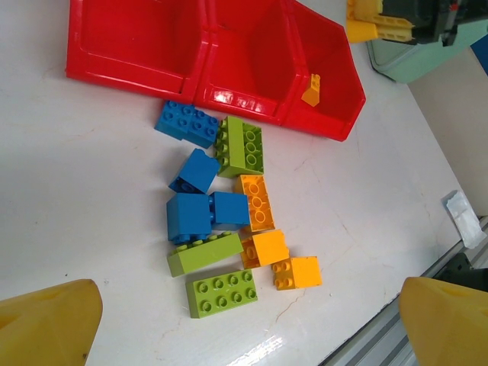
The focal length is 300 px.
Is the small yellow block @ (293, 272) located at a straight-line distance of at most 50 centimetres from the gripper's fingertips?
yes

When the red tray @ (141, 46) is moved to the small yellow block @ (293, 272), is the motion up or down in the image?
down

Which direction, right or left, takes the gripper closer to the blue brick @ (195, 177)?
left

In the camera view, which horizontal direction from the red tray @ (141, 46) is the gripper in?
right

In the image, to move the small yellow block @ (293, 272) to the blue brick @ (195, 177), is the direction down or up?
up

